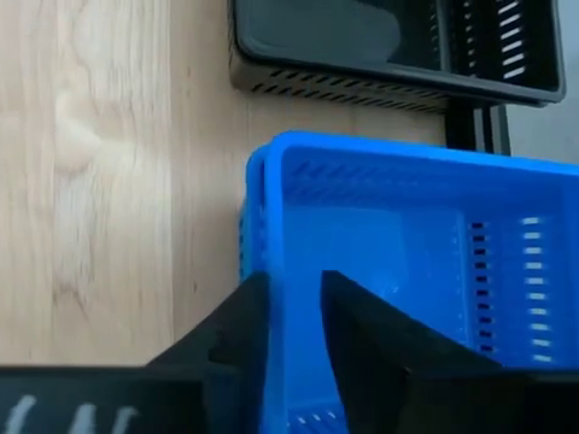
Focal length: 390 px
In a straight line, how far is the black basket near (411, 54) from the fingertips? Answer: 165 mm.
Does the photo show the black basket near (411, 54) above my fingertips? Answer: Yes.
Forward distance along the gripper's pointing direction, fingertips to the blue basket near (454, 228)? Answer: 92 mm.
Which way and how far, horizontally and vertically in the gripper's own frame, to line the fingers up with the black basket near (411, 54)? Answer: Right 73 mm, up 66 mm.
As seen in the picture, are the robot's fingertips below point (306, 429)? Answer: No.
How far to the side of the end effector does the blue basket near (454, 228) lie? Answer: Right 92 mm.
